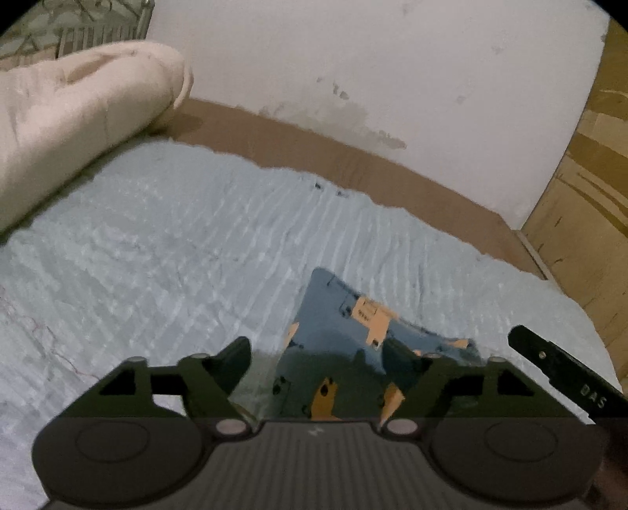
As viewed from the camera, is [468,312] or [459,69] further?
[459,69]

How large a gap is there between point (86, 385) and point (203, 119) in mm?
1043

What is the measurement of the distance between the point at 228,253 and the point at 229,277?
1.66 inches

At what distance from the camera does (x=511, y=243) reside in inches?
37.20

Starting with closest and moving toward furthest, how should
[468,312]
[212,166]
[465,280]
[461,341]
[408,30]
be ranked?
[461,341]
[468,312]
[465,280]
[212,166]
[408,30]

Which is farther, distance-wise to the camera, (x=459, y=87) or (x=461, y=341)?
(x=459, y=87)

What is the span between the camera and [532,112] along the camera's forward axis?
92.4 cm

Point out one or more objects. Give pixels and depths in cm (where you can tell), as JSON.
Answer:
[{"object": "pale blue ribbed bedspread", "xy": [176, 235], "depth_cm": 32.6}, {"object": "rolled cream quilt", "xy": [79, 114]}]

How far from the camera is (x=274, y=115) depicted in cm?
122.3

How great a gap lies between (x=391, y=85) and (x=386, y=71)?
0.069 m

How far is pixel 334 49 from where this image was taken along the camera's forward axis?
0.992 metres

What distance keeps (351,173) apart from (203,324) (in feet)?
2.504

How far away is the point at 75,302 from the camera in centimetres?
20.3

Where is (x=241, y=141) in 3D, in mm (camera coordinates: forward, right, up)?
(826, -236, 408)

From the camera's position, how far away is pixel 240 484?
0.041m

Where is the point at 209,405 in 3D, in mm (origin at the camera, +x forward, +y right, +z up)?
(68, -29, -35)

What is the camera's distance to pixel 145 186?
0.384m

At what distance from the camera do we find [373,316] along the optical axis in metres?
0.282
